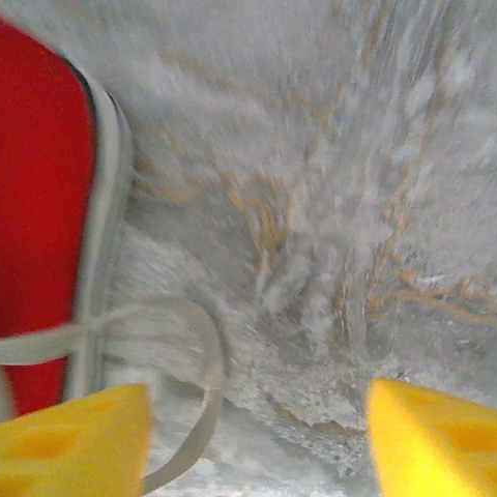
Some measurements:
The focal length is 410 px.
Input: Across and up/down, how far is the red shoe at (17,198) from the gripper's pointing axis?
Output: Move the gripper 7.8 centimeters left and 3.1 centimeters up.
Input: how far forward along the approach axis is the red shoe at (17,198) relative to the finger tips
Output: 5.5 centimeters ahead.
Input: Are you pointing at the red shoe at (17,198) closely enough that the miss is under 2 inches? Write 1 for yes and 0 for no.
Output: 0
